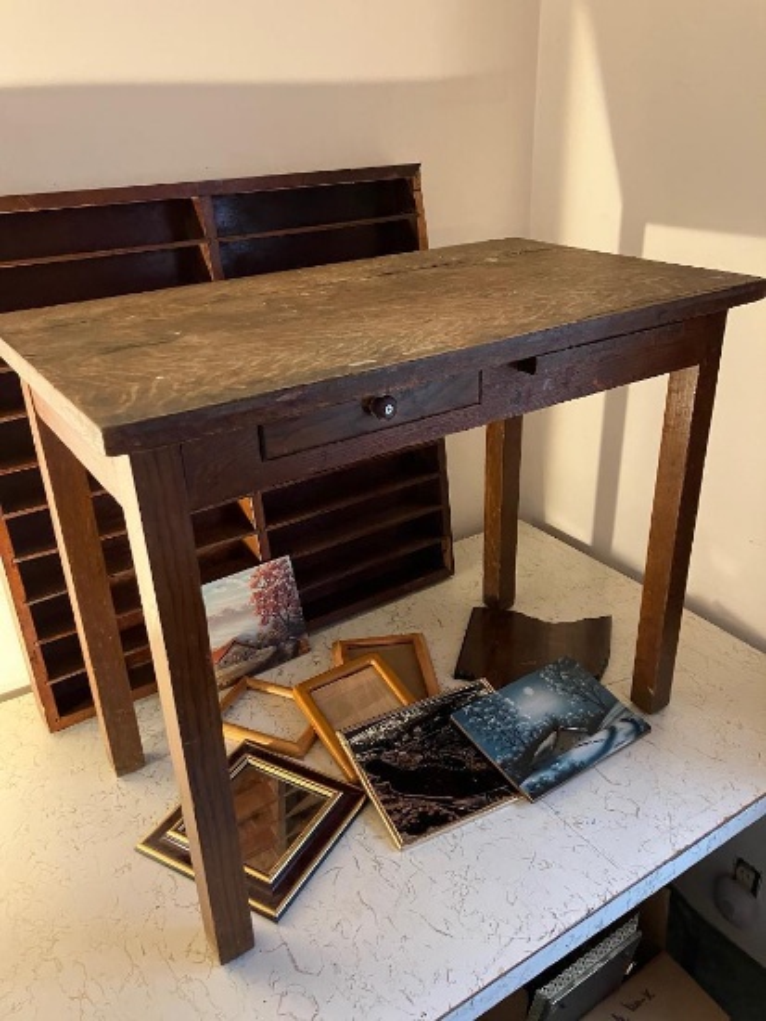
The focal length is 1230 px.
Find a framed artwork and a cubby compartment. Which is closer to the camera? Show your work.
Framed artwork: pixel (269, 825), depth ≈ 174.9 cm
Cubby compartment: pixel (312, 206), depth ≈ 203.9 cm
Comparison: 174.9 < 203.9
Closer: framed artwork
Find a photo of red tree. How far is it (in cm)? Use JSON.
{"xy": [255, 620], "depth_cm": 203.8}
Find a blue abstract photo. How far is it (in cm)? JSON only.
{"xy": [549, 726], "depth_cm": 188.9}
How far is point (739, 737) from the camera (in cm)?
190.9
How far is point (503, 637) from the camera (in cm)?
214.1
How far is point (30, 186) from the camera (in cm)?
179.3
